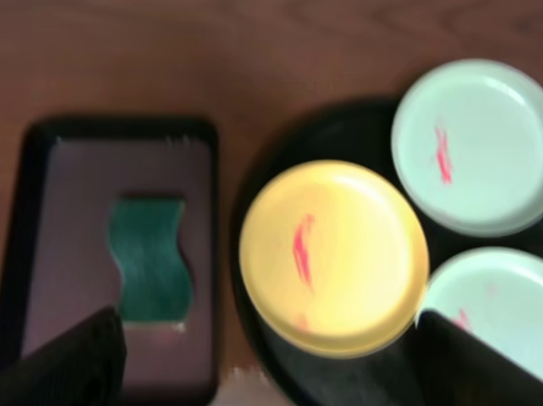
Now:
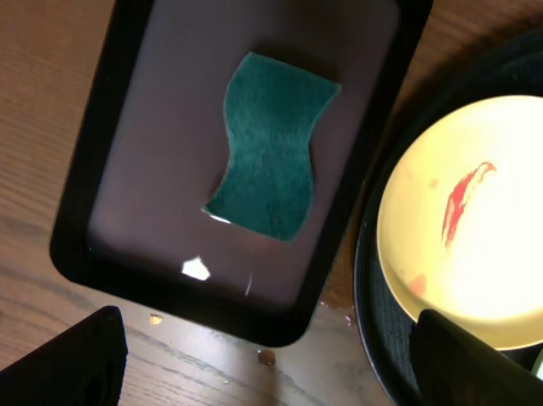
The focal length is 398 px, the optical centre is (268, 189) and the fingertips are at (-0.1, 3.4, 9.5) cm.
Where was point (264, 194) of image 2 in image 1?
[153, 292]
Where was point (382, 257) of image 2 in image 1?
[261, 310]
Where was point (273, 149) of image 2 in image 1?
[150, 259]
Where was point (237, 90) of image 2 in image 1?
[113, 228]
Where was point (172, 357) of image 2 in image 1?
out of view
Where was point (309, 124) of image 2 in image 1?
[171, 234]
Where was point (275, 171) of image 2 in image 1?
[156, 273]
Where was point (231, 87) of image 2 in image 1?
[109, 228]
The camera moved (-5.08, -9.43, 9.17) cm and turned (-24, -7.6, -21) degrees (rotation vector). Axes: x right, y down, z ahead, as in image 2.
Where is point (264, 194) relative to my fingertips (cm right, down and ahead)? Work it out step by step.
Match in image 1: (153, 292)
Lens distortion: small
Without the rotation = (153, 292) rotated by (24, 7.6, 21) degrees = (210, 88)
Disparity in y = 88 - 194 = -106 px
Pixels from centre = 88 - 189 = -101 px
Depth = (focal length * move down - pixels from centre * move ahead) / disparity = (398 * (-9.43) - (-101) * 9.17) / (-106) = (-3753.14 - (-926.17)) / (-106) = -2826.97 / (-106) = 26.7 cm
Right of the camera = (x - centre x) * depth / focal length = (264 - 268) * 26.7 / 398 = -0.3 cm
Down from the camera = (y - centre y) * depth / focal length = (194 - 189) * 26.7 / 398 = 0.3 cm
From the fingertips = (right, down, depth) - fingertips = (-0.3, 0.3, 26.7) - (-0.1, 3.4, 9.5) = (-0.2, -3.1, 17.2) cm
If I closed now, would that point be between the fingertips? no
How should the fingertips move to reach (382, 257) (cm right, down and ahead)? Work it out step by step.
Match in image 1: (261, 310)
Lens distortion: small
Without the rotation = (261, 310) rotated by (24, 7.6, 21) degrees = (301, 142)
Disparity in y = 142 - 257 = -115 px
Pixels from centre = 142 - 189 = -47 px
Depth = (focal length * move down - pixels from centre * move ahead) / disparity = (398 * (-9.43) - (-47) * 9.17) / (-115) = (-3753.14 - (-430.99)) / (-115) = -3322.15 / (-115) = 28.9 cm
Right of the camera = (x - centre x) * depth / focal length = (382 - 268) * 28.9 / 398 = 8.3 cm
Down from the camera = (y - centre y) * depth / focal length = (257 - 189) * 28.9 / 398 = 4.9 cm
From the fingertips = (right, down, depth) - fingertips = (8.3, 4.9, 28.9) - (-0.1, 3.4, 9.5) = (8.4, 1.5, 19.4) cm
If I closed now, would that point be between the fingertips? no
